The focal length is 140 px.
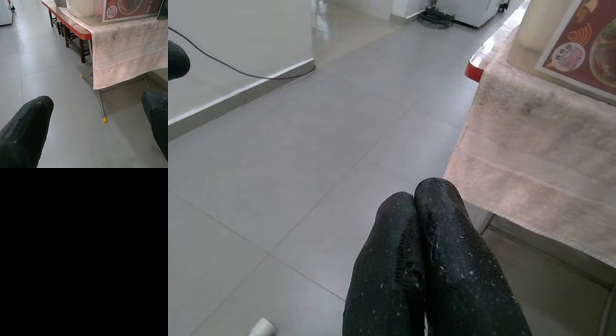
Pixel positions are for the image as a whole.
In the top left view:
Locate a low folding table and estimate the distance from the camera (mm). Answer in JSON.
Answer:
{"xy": [77, 31], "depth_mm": 467}

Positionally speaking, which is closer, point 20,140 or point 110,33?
point 20,140

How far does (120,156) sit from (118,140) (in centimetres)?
10.2

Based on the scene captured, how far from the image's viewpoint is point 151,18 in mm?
470

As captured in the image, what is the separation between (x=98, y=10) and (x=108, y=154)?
0.810 metres

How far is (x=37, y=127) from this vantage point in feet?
0.251

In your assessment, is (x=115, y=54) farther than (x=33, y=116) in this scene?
Yes

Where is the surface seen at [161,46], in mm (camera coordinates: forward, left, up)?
(509, -280, 135)

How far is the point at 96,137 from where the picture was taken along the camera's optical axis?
97.5cm

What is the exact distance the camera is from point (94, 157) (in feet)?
2.893

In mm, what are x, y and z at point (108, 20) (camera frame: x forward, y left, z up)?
(466, -80, 208)

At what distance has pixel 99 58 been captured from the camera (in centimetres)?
50.5

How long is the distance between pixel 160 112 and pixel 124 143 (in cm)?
95.3

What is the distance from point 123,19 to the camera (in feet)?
1.569

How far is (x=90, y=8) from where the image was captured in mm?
464

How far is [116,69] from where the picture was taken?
0.551 m

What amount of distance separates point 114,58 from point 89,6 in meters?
0.196
